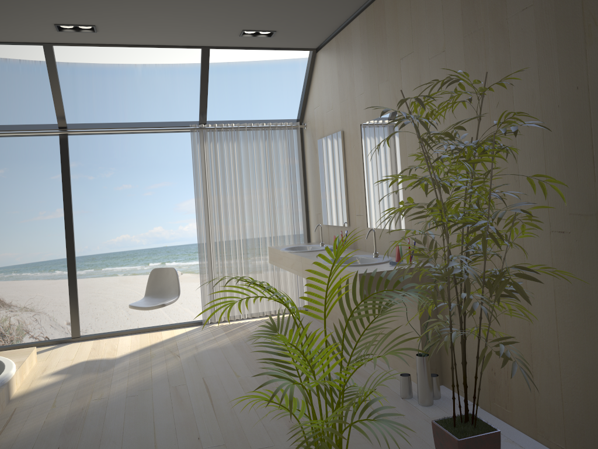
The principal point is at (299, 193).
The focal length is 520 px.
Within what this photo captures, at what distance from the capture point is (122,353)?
457 cm

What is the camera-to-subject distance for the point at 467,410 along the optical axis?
219cm

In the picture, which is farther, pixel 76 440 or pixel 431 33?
pixel 431 33

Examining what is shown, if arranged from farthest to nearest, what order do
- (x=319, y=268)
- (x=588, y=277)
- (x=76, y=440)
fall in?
1. (x=319, y=268)
2. (x=76, y=440)
3. (x=588, y=277)

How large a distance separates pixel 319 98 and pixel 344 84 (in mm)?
681

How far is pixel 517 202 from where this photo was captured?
2.57m

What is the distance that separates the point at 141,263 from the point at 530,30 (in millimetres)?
14187

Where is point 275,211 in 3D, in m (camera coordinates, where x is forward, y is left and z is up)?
(5.58, 0.25, -0.19)

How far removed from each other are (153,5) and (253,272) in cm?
286

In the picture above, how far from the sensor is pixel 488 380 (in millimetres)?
2875

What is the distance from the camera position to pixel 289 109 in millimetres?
15758

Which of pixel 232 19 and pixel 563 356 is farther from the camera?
pixel 232 19

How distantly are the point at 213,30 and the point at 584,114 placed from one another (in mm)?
3181

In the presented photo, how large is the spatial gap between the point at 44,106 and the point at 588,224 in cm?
1488

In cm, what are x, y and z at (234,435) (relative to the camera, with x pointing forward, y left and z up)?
(282, 35, -132)

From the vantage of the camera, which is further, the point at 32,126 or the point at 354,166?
the point at 32,126

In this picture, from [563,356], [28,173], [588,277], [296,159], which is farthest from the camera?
[28,173]

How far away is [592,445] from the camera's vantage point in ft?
7.26

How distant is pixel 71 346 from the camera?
4.91m

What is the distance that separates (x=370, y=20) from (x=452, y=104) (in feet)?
6.59

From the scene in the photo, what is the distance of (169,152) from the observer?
15.4 meters

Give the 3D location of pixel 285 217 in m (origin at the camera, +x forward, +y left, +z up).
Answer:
(5.66, 0.15, -0.27)

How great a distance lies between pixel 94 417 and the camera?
318 cm
